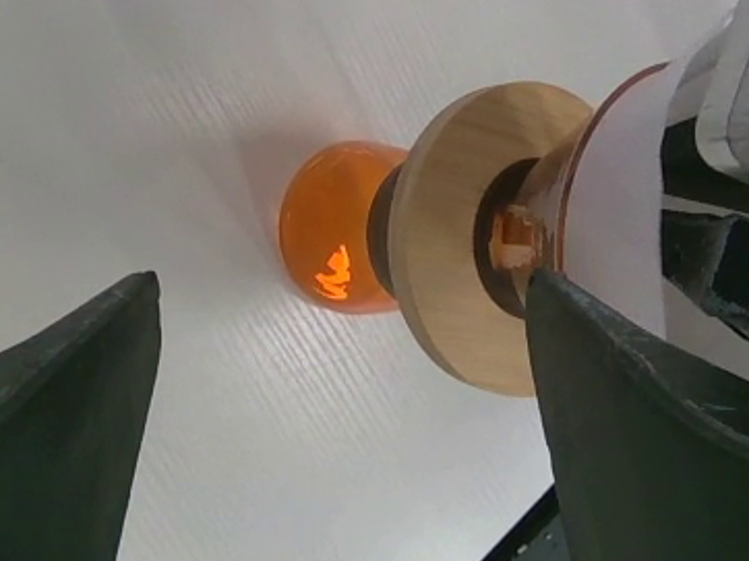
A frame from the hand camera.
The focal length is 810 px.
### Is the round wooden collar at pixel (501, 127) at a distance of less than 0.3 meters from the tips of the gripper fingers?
Yes

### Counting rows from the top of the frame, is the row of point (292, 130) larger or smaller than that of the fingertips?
Smaller

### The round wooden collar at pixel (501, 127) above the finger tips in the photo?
Yes

